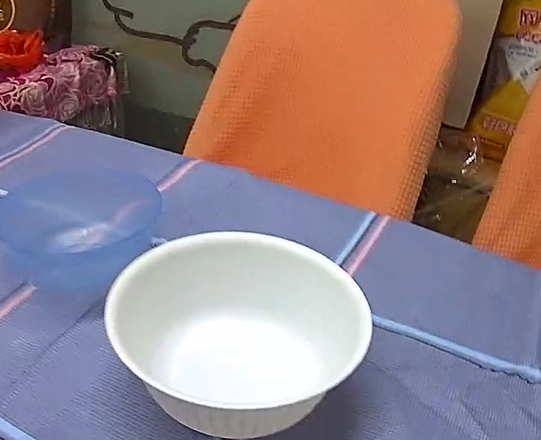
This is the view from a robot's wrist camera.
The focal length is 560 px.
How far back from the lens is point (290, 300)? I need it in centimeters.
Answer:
28.5
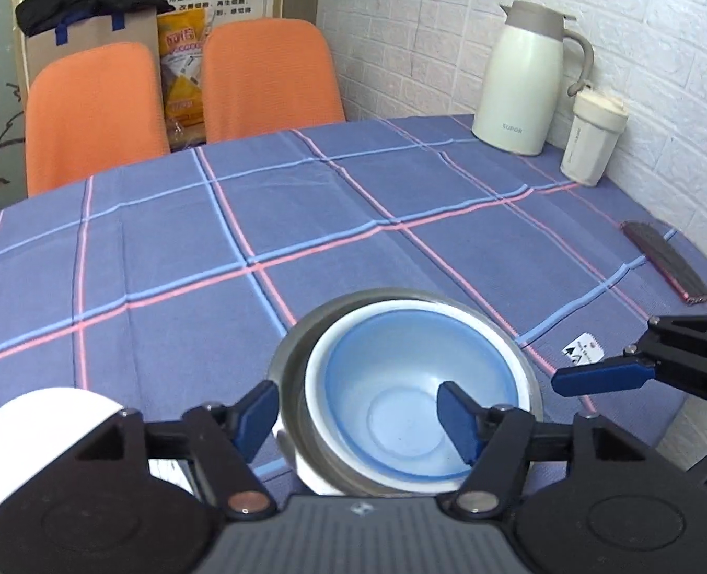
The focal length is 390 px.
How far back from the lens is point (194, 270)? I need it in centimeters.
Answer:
30.6
